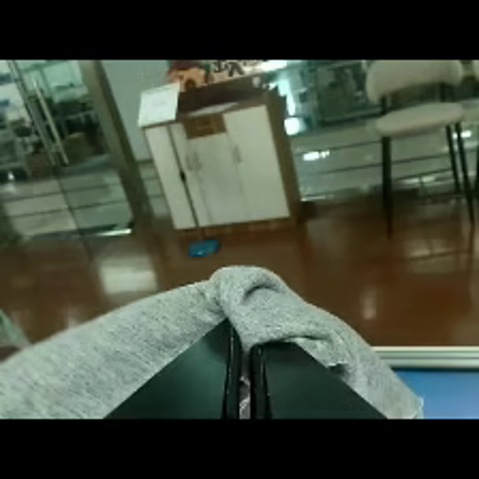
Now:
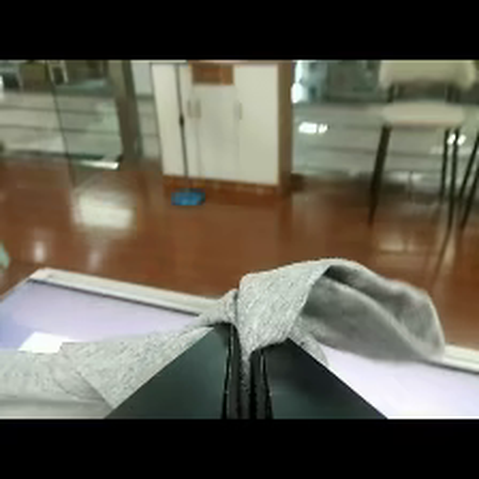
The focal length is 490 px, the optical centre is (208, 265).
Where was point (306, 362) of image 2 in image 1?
on the gripper
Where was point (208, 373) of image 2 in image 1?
on the gripper
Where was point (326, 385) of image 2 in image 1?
on the gripper
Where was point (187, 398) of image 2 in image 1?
on the gripper
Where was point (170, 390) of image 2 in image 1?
on the gripper
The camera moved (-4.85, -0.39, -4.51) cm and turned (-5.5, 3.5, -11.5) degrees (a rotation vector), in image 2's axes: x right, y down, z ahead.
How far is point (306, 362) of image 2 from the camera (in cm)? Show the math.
Match in image 1: it moves with the camera, so can't triangulate
Depth by eye ≈ 13.2 cm
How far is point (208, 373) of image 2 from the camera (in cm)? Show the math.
Match in image 1: it moves with the camera, so can't triangulate
Depth by eye ≈ 12.6 cm
